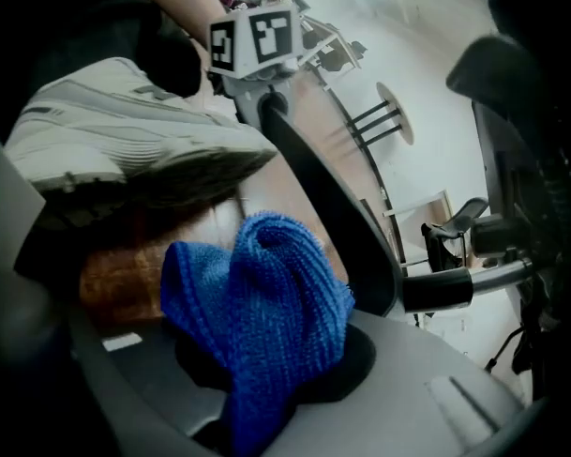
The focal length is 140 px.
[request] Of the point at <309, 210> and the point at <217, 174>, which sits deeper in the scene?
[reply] The point at <309, 210> lies farther out.
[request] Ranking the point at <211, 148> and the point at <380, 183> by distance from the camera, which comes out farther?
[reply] The point at <380, 183> is further away.
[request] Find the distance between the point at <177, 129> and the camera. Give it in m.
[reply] 0.066 m from the camera.
